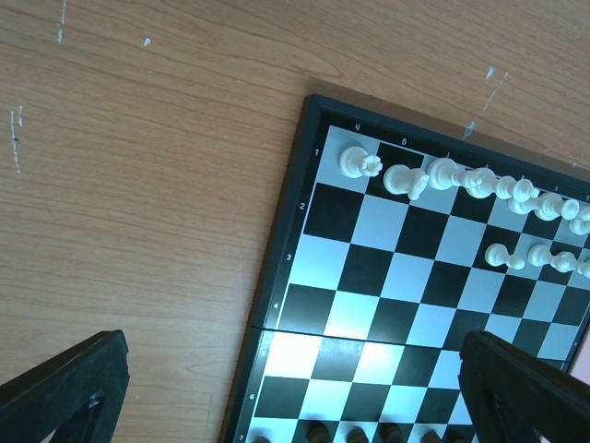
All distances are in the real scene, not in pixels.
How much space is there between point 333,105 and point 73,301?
18.6cm

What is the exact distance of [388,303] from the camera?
0.240m

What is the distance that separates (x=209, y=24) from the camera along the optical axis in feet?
0.624

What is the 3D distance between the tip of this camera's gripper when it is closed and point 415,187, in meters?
0.129

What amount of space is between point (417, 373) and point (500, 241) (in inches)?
4.37

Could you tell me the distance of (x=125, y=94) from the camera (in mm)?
188

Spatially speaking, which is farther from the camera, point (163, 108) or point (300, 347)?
point (300, 347)

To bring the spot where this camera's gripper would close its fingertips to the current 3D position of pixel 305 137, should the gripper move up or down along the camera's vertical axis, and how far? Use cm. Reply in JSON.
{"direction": "up", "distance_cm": 8.2}

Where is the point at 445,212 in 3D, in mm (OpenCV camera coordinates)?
(100, -7, 234)

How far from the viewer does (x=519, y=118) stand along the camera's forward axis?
250mm

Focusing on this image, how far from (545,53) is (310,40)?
0.167m

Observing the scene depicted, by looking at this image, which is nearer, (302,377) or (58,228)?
(58,228)

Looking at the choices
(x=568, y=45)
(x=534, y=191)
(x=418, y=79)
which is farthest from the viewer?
(x=568, y=45)

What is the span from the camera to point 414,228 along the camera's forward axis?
0.757ft

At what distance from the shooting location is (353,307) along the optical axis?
9.21 inches

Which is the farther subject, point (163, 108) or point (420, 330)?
point (420, 330)

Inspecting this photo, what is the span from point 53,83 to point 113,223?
0.077 m

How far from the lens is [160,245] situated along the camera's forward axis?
211mm

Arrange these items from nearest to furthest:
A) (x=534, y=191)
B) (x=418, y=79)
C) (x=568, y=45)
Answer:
1. (x=534, y=191)
2. (x=418, y=79)
3. (x=568, y=45)

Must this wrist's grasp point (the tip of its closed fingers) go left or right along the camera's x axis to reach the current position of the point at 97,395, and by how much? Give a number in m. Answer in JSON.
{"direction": "left", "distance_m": 0.045}

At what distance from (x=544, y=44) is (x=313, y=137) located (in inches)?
7.02

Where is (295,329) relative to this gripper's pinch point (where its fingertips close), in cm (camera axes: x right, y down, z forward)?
(0.2, 3.2, 13.3)

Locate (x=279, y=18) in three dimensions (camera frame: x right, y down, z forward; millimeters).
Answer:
(-6, -113, 198)

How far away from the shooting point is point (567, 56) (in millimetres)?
247

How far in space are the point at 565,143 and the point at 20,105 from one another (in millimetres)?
349

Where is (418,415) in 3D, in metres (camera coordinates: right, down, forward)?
(0.096, 0.146, 0.271)

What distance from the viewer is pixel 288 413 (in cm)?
24.2
